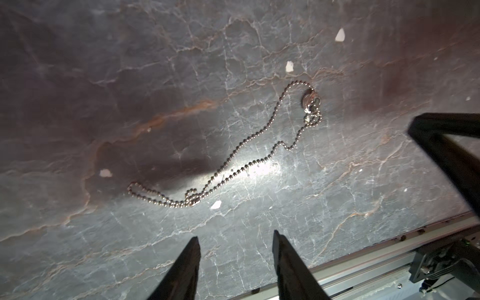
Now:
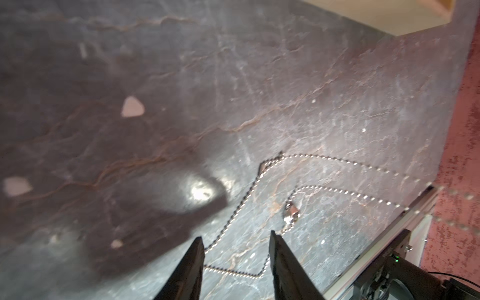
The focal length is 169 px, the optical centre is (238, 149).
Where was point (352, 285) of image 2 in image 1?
[414, 251]
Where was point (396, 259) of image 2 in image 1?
[466, 244]
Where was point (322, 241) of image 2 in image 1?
[405, 189]
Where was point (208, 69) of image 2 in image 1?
[380, 18]
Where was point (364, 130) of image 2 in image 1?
[468, 98]
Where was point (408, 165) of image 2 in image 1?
out of view
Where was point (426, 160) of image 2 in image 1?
out of view
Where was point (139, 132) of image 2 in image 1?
[338, 52]
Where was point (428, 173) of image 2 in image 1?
out of view
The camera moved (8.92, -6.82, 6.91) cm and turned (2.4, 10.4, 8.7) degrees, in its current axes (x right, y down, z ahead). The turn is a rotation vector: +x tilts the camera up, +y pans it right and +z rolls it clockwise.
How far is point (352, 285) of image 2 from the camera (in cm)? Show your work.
Same point in image 1: (414, 251)
Lens distortion: small, but non-square pixels can throw off triangulation
Estimated depth ≈ 26.6 cm
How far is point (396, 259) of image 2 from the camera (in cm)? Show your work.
Same point in image 1: (466, 244)
Lens distortion: small, but non-square pixels can throw off triangulation
Estimated depth ≈ 29.3 cm
